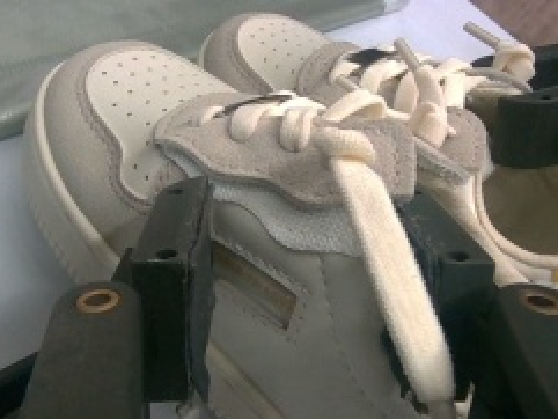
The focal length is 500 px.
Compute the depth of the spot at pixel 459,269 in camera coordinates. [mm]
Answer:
~74 mm
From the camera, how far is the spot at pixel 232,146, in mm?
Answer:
~97 mm
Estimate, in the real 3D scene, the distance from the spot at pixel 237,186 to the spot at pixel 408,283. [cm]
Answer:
~4 cm
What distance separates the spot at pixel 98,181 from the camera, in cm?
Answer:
~11 cm
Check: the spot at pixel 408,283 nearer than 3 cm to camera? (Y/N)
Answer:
N
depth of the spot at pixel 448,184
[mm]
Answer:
~131 mm
